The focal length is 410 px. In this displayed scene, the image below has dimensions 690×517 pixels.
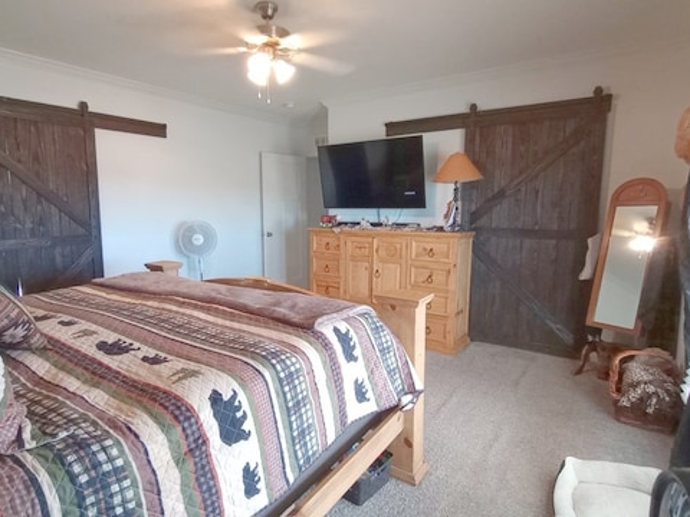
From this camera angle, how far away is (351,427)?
1.47 metres

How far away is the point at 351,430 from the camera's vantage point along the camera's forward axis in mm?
1476

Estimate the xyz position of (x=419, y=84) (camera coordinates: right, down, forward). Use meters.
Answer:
(0.65, -1.57, 3.79)

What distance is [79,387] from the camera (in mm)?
1009

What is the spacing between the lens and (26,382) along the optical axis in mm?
1026

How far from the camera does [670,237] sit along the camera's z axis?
9.66 ft

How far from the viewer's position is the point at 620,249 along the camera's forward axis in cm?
303

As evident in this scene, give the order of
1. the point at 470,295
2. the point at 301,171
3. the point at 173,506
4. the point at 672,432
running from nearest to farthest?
the point at 173,506, the point at 672,432, the point at 470,295, the point at 301,171

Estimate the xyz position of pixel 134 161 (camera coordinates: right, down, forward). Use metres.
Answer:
(-1.96, -0.90, 3.70)

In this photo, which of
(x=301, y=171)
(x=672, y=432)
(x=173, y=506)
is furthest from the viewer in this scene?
(x=301, y=171)

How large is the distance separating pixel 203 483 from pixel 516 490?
1.51 m

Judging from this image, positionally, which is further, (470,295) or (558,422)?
(470,295)

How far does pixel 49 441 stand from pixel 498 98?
12.4 feet

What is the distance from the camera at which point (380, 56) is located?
3.12 m

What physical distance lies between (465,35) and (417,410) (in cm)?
237

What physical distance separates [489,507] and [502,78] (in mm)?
3160

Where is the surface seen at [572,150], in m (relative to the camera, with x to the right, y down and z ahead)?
(1.76, -0.84, 3.37)

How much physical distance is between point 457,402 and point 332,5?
2.46 metres

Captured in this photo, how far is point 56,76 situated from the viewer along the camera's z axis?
3113 millimetres

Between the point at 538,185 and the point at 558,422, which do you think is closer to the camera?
the point at 558,422

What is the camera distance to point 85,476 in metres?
0.74

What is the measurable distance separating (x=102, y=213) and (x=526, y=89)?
3.72m

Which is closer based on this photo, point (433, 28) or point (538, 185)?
point (433, 28)
